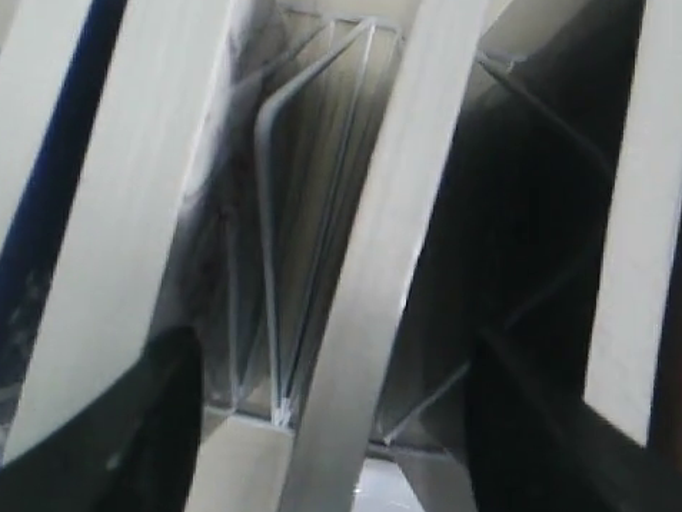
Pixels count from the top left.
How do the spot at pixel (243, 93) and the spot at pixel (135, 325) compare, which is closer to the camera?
spot at pixel (135, 325)
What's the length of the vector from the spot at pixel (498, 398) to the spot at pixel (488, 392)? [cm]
0.5
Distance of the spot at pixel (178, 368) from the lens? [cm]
10.1
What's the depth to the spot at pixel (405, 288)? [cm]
11.0
